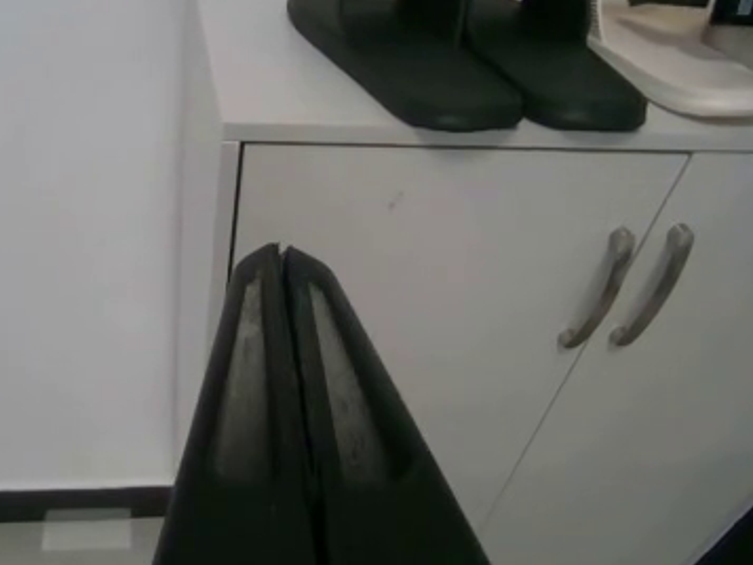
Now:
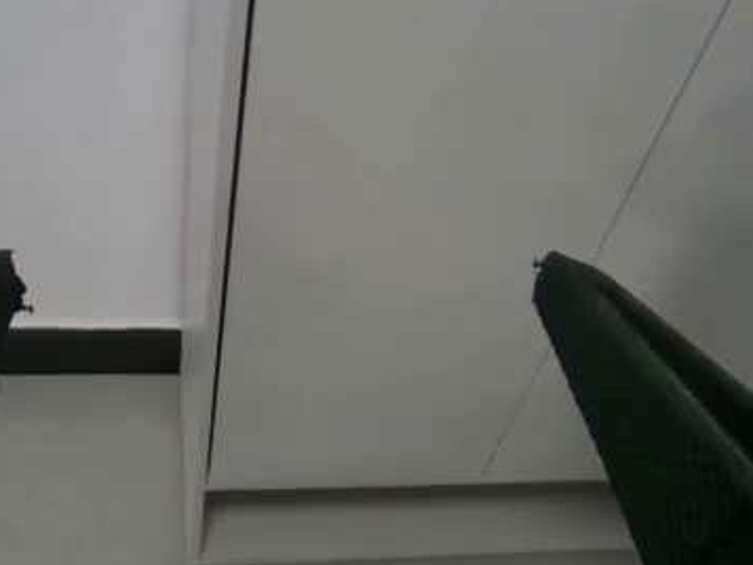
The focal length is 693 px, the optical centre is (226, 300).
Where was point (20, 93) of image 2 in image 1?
[37, 340]
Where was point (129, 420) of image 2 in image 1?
[126, 561]
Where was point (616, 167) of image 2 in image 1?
[477, 514]
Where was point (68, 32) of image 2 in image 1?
[77, 302]
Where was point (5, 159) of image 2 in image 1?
[24, 381]
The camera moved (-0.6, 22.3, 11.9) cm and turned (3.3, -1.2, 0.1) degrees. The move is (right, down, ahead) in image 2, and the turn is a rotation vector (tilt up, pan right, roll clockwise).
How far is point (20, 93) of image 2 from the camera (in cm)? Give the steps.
Match in image 1: (37, 340)
Lens distortion: small
Without the rotation = (37, 340) rotated by (-3.3, 1.2, -0.1) degrees = (52, 380)
Disparity in y = 380 - 93 = 287 px
Pixels from centre = 380 - 300 = 80 px
Depth = (focal length × move down - pixels from centre × move ahead) / disparity = (693 × 22.3 - 80 × 11.9) / 287 = (15453.9 - 952) / 287 = 14501.9 / 287 = 50.5 cm
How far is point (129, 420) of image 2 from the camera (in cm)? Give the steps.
Match in image 1: (126, 561)
Lens distortion: small
Without the rotation = (126, 561) rotated by (-3.3, 1.2, -0.1) degrees = (139, 607)
Disparity in y = 607 - 420 = 187 px
Pixels from centre = 607 - 300 = 307 px
Depth = (focal length × move down - pixels from centre × move ahead) / disparity = (693 × 22.3 - 307 × 11.9) / 187 = (15453.9 - 3653.3) / 187 = 11800.6 / 187 = 63.1 cm
